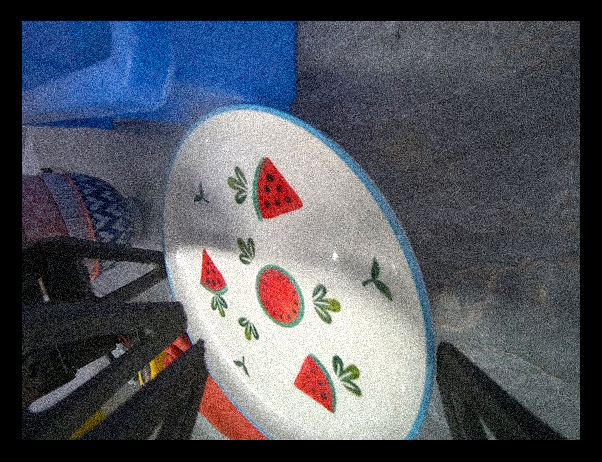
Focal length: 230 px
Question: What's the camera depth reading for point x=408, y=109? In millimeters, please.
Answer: 114mm from the camera.

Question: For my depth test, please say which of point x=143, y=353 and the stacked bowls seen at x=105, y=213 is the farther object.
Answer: The stacked bowls seen at x=105, y=213 is more distant.

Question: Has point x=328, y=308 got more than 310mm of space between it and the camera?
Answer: no

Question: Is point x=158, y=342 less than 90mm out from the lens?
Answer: no

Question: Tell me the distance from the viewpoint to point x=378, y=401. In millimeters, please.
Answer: It's roughly 115mm from the lens.

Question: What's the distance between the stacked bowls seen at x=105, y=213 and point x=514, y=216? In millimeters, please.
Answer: About 342mm.

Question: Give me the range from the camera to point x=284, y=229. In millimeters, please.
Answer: Looks like 133mm.

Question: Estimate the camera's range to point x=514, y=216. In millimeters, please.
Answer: It's 99mm away.

